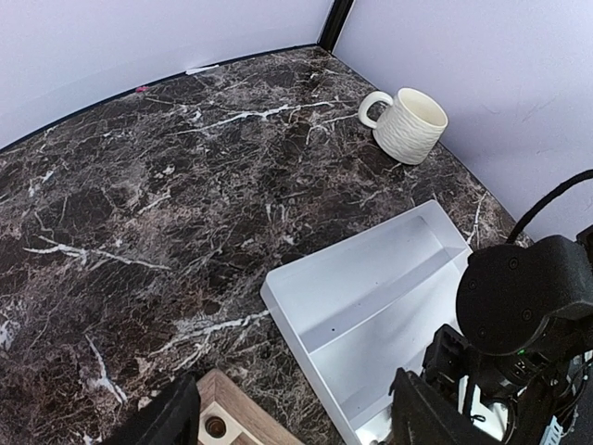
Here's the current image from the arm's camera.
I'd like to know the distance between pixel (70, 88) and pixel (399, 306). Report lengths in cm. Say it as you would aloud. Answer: fifty-three centimetres
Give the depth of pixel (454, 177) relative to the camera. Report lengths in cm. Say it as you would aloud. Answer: fifty centimetres
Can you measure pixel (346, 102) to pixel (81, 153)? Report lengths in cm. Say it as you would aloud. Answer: forty-three centimetres
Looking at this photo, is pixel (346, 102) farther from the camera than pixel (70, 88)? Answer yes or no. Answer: yes
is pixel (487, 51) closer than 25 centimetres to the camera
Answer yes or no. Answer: no
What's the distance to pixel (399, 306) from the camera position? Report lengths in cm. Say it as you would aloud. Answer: thirty-four centimetres
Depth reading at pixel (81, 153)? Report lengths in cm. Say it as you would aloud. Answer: thirty-four centimetres
